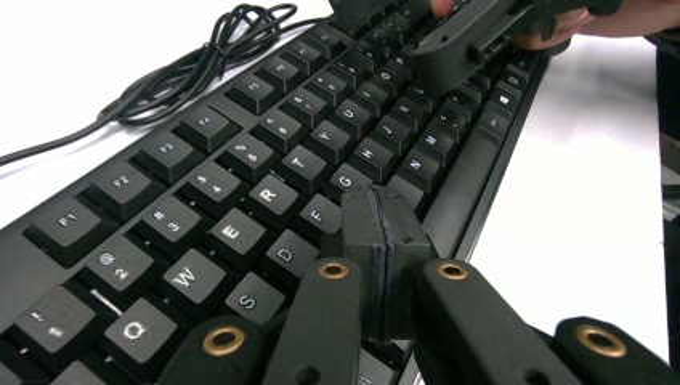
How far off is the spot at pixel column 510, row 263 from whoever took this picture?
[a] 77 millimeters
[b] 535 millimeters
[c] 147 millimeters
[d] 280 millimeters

c

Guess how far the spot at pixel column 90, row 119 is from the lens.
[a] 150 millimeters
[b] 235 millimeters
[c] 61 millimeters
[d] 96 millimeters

a

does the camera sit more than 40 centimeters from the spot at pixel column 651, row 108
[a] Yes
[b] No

b

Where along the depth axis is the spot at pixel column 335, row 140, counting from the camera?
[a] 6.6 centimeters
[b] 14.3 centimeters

b

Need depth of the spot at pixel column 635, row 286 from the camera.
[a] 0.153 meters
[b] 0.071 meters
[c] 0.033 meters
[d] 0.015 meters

a

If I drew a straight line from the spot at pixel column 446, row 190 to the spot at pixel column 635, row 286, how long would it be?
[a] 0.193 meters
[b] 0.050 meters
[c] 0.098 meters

c

